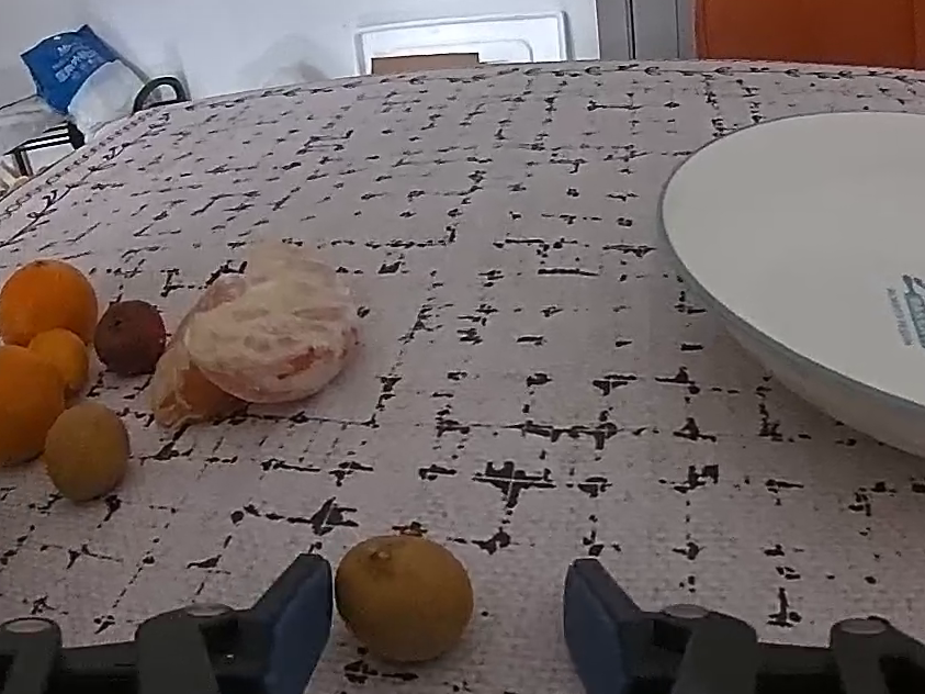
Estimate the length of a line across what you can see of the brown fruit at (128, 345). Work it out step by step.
Actual size ≈ 2.6 cm
Endpoints: (119, 372), (143, 301)
Size in the image = sqrt((143 - 119)^2 + (372 - 301)^2) = 75 px
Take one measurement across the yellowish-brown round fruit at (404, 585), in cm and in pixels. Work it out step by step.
Actual size ≈ 2.6 cm
Endpoints: (404, 536), (404, 662)
Size in the image = 662 - 536 = 126 px
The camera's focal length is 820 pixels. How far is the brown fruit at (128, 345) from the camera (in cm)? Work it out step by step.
Depth = focal length * actual size / size in the image = 820 * 2.6 / 75 = 28.4 cm
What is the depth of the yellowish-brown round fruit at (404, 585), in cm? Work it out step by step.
Depth = focal length * actual size / size in the image = 820 * 2.6 / 126 = 16.9 cm
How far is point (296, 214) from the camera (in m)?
0.352
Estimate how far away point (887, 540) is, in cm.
16.9
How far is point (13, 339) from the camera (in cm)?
27.9
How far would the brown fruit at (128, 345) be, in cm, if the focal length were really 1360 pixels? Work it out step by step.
Depth = focal length * actual size / size in the image = 1360 * 2.6 / 75 = 47.1 cm
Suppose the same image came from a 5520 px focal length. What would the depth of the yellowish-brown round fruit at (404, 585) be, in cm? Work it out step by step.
Depth = focal length * actual size / size in the image = 5520 * 2.6 / 126 = 113.9 cm
